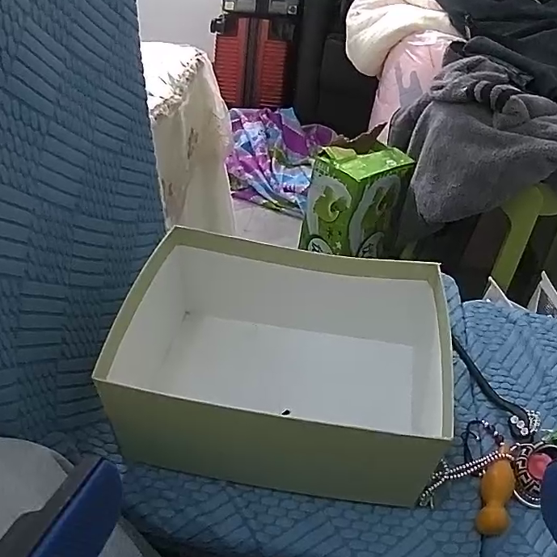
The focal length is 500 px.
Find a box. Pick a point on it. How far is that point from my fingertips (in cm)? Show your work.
Where the fingertips would meet: pixel (329, 447), depth ≈ 13.1 cm
Box: pixel (248, 361), depth ≈ 46.3 cm
Forward = object depth - fingertip depth = 46.3 - 13.1 = 33.2 cm
Right of the fingertips ≈ -7.6 cm
Down from the fingertips ≈ 0.7 cm
Straight-line distance = √(forward² + right² + down²) = √(33.2² + (-7.6)² + 0.7²) = 34.1 cm
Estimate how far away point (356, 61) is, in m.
1.220
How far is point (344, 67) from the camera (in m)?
1.384
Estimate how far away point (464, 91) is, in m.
0.794
